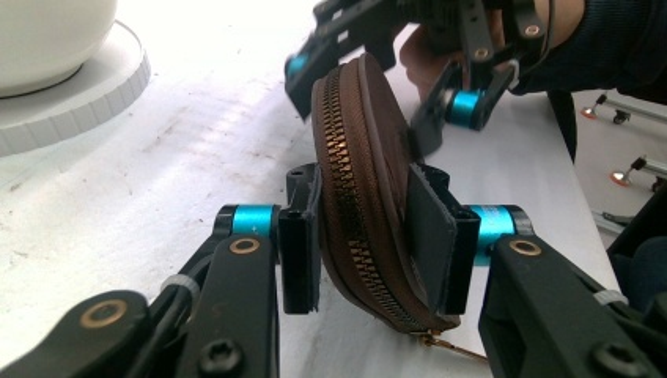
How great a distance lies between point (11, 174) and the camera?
0.16 metres

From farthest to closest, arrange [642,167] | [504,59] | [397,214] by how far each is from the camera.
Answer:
[642,167], [504,59], [397,214]

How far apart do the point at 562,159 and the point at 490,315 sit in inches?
9.08

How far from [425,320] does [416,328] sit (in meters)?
0.02

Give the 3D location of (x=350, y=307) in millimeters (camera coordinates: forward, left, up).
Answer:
(144, -7, -50)

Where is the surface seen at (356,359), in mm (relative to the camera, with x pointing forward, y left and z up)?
(130, -9, -65)

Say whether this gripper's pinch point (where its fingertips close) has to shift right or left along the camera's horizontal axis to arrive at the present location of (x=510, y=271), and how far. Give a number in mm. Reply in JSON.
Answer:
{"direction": "right", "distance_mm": 23}

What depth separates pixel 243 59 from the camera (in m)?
0.27

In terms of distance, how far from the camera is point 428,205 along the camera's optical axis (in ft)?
0.27

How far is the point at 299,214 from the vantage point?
76mm

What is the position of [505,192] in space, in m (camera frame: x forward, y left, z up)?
(0.214, -0.108, -0.002)

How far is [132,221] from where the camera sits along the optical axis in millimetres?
155

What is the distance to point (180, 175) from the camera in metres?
0.18

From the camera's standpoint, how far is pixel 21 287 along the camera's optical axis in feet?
0.42

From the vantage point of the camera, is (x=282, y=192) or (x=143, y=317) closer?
(x=143, y=317)

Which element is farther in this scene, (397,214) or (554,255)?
(397,214)

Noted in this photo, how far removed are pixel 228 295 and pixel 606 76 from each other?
0.32 m

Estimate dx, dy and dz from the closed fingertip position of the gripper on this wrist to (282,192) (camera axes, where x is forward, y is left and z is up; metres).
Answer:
(0.068, 0.037, 0.005)

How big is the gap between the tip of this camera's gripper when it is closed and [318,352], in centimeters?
5.9

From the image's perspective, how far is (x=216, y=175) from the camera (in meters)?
0.18

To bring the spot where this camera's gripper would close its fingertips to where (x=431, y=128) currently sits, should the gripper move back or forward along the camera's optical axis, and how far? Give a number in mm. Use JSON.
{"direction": "forward", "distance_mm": 28}

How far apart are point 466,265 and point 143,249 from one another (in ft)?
0.43

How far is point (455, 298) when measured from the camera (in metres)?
0.07

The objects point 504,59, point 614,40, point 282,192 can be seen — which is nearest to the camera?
point 504,59

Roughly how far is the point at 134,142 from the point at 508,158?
0.791ft

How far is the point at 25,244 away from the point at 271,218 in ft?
0.40
